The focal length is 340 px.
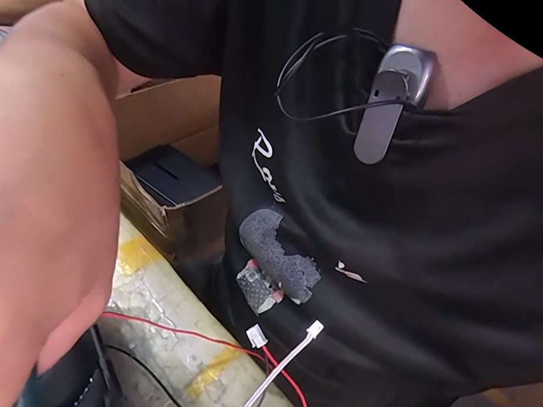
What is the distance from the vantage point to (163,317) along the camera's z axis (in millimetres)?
274

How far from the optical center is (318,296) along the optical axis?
25.3 cm

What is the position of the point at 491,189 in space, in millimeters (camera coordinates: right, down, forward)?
(104, -7, 161)

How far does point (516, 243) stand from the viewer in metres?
0.163

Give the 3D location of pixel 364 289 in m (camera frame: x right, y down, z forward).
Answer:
(0.059, 0.055, 0.217)

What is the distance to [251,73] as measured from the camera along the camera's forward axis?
0.250 m

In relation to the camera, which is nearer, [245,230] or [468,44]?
[468,44]

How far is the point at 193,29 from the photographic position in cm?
26.2

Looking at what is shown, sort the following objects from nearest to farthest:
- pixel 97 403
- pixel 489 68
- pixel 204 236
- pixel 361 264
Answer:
1. pixel 489 68
2. pixel 97 403
3. pixel 361 264
4. pixel 204 236

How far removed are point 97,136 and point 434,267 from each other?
177 millimetres

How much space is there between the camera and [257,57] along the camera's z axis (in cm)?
24.4

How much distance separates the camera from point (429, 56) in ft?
0.503

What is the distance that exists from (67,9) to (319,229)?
262 millimetres

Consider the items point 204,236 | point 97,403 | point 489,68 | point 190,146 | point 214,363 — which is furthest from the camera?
point 190,146

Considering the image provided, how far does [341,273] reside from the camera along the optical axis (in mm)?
220

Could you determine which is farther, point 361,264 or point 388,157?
point 361,264

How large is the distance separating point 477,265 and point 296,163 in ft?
0.375

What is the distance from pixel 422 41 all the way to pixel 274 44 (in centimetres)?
10.7

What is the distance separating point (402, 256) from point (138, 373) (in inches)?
7.83

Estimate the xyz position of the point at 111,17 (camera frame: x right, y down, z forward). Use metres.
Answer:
(-0.124, -0.144, 0.262)

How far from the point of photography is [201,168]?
1102 mm

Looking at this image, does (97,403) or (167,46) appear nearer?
(97,403)

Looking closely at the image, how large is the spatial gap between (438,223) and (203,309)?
7.77 inches
